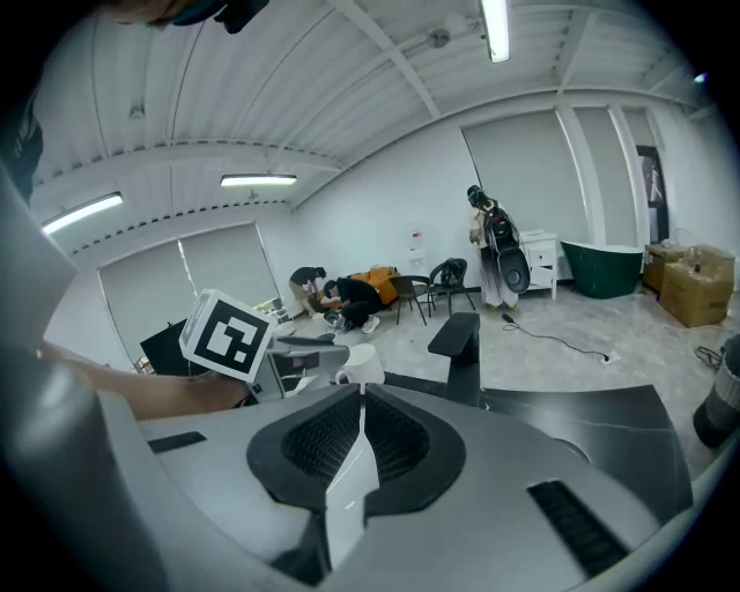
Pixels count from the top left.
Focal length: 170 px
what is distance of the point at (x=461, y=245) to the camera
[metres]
approximately 2.32 m
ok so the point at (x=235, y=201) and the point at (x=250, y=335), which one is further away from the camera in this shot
the point at (x=235, y=201)
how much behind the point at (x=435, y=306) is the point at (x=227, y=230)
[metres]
approximately 0.49 m
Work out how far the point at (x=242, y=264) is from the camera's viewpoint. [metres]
approximately 3.13 m
